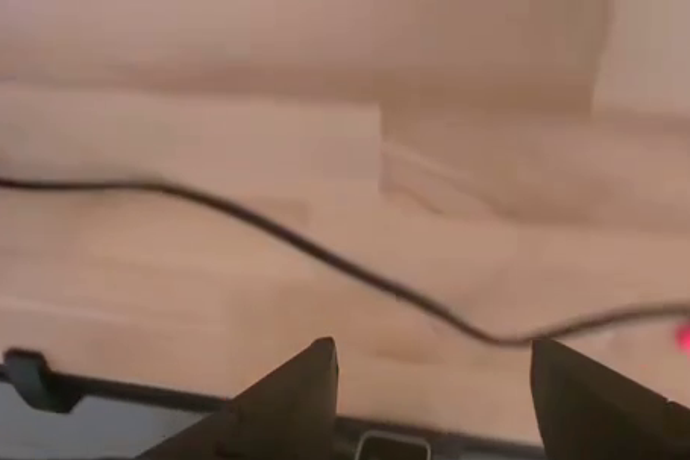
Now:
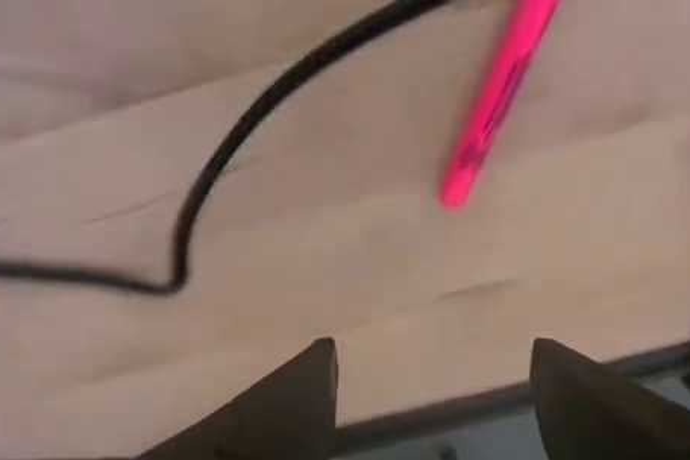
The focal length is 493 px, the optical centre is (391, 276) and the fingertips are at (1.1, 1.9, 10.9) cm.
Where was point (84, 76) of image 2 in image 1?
[498, 197]
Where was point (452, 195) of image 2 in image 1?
out of view
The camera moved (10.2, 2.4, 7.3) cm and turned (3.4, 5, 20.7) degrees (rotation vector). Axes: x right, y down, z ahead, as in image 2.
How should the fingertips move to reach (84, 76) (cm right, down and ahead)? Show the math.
In image 1: (498, 197)
Lens distortion: small
Corrected for the turn = (498, 197) rotated by (-3.4, -5, -20.7) degrees = (425, 203)
Disparity in x = 425 − 84 = 341 px
Pixels from centre = 425 − 391 = 34 px
Depth = (focal length × move right − pixels from centre × move ahead) ÷ disparity = (493 × 10.2 − 34 × 7.3) ÷ 341 = (5028.6 − 248.2) ÷ 341 = 4780.4 ÷ 341 = 14.0 cm
Right of the camera = (x − centre x) × depth ÷ focal length = (84 − 391) × 14.0 ÷ 493 = -8.7 cm
Down from the camera = (y − centre y) × depth ÷ focal length = (76 − 276) × 14.0 ÷ 493 = -5.7 cm
From the fingertips = (right, down, depth) − fingertips = (-8.7, -5.7, 14.0) − (1.1, 1.9, 10.9) = (-9.8, -7.6, 3.1) cm
Between the fingers? no
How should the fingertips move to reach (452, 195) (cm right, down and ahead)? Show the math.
In image 1: out of view, so can't triangulate
Estimated depth ≈ 16.1 cm
Right of the camera = (x − centre x) × depth ÷ focal length = (452 − 391) × 16.1 ÷ 493 = 2.0 cm
Down from the camera = (y − centre y) × depth ÷ focal length = (195 − 276) × 16.1 ÷ 493 = -2.6 cm
From the fingertips = (right, down, depth) − fingertips = (2.0, -2.6, 16.1) − (1.1, 1.9, 10.9) = (0.9, -4.5, 5.2) cm
Between the fingers? no
